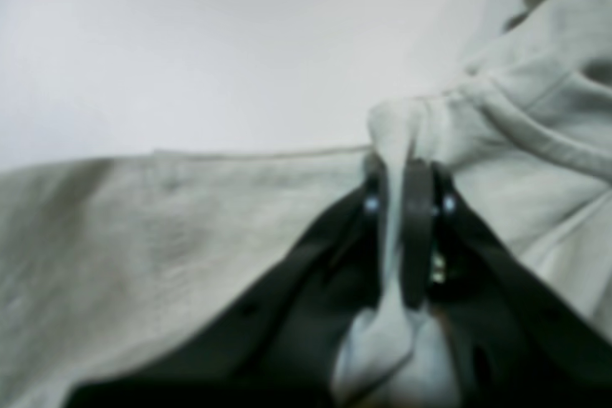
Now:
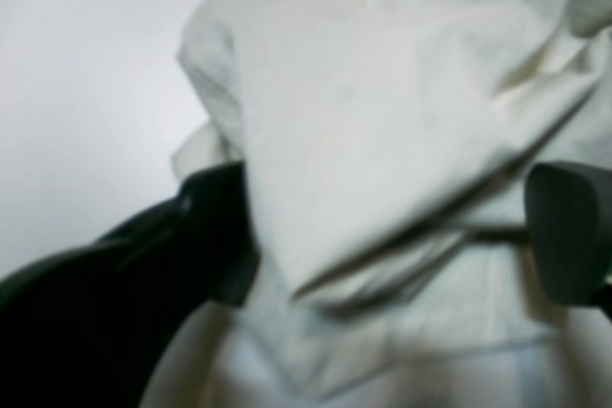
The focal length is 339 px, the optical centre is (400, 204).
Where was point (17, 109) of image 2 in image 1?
out of view
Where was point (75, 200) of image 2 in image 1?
out of view
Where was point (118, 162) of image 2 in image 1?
out of view
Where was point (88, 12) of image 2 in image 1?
out of view
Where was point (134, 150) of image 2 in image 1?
out of view
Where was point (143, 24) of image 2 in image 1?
out of view
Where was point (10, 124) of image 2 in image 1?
out of view
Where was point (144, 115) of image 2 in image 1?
out of view
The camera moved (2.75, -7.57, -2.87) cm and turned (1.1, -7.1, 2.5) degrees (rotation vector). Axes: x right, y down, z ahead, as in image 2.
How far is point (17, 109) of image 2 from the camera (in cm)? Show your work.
Same point in image 1: out of view, so can't triangulate
Estimated depth ~ 10.6 cm
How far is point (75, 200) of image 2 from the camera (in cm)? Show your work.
Same point in image 1: out of view, so can't triangulate
Estimated depth ~ 10.8 cm
